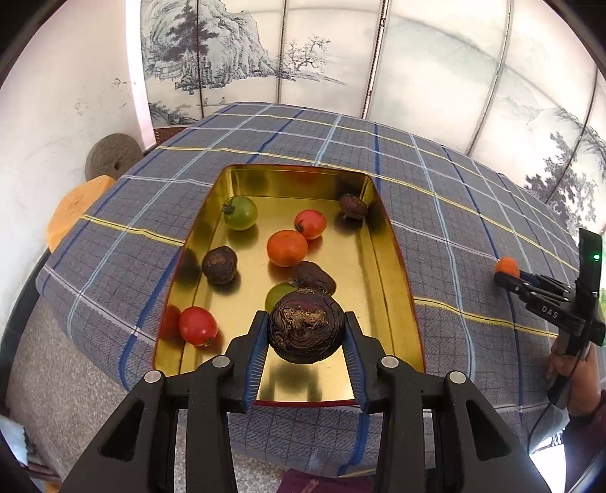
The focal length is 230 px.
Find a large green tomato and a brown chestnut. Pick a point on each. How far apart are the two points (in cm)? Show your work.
Large green tomato: at (241, 212), depth ~ 22.8 cm
Brown chestnut: at (314, 278), depth ~ 18.2 cm
Offset across the image ~ 9.5 cm
Depth offset = 22.8 - 18.2 = 4.6 cm
Straight-line distance = sqrt(offset across the image**2 + depth offset**2) = sqrt(9.5**2 + 4.6**2) = 10.6 cm
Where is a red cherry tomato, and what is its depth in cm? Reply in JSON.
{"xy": [198, 326], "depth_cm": 15.1}
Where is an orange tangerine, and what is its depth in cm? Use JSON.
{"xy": [287, 247], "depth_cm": 20.3}
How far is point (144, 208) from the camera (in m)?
0.266
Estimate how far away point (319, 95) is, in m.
0.870
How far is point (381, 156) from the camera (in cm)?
40.8
